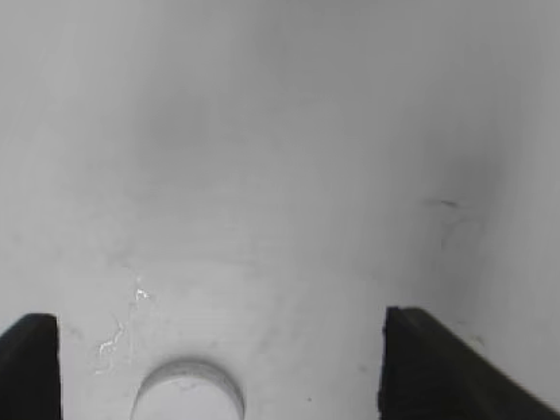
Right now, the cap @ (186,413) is 12.1 cm from the gripper tips.
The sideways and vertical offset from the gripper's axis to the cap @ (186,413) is 1.1 cm to the left and 8.5 cm down.
